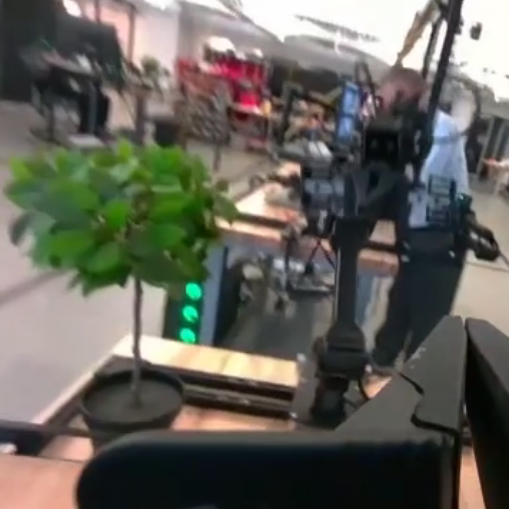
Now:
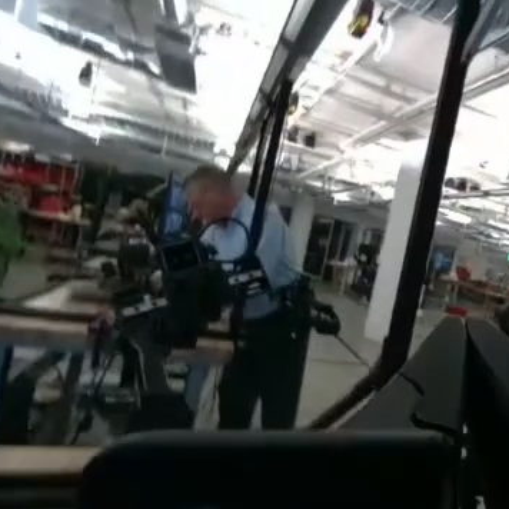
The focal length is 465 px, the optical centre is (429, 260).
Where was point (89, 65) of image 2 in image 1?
out of view
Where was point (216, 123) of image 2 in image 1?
[384, 16]
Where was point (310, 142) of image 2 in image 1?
[476, 33]
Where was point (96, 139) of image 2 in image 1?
[281, 36]
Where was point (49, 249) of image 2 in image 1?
[247, 139]
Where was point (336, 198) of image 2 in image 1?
[498, 94]
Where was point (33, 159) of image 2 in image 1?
[234, 57]
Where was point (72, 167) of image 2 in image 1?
[263, 64]
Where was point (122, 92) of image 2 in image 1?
out of view
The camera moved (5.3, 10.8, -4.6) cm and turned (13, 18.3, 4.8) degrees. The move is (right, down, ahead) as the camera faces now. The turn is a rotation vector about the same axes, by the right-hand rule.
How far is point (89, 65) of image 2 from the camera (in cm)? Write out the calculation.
Match in image 1: out of view, so can't triangulate
Depth ≈ 439.2 cm
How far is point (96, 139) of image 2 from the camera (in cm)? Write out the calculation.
Match in image 1: (281, 36)
Lens distortion: too large to triangulate
Depth ≈ 447.7 cm
